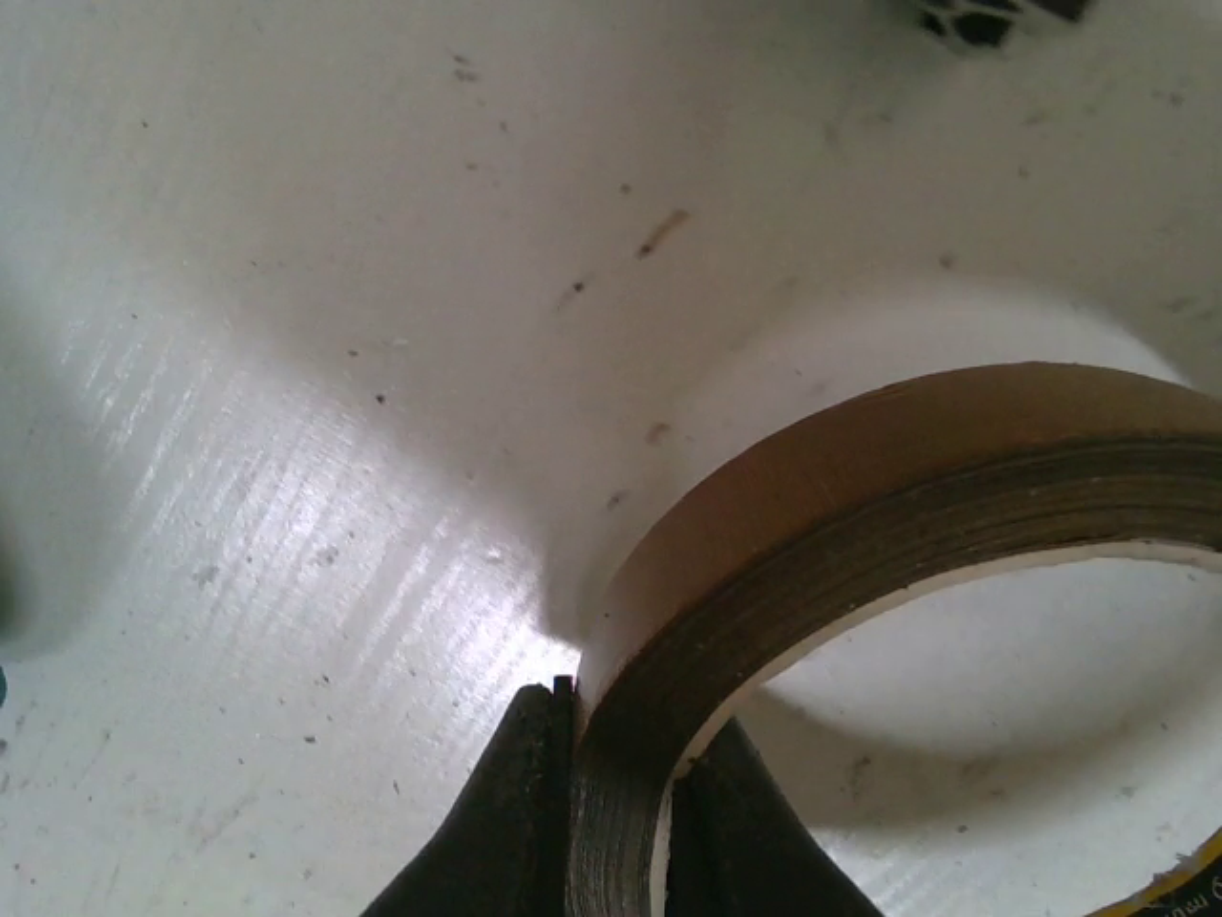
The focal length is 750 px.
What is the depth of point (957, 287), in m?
0.092
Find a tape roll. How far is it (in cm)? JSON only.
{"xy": [923, 486], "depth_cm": 6.4}
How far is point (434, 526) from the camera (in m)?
0.108
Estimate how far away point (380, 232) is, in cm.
9.1
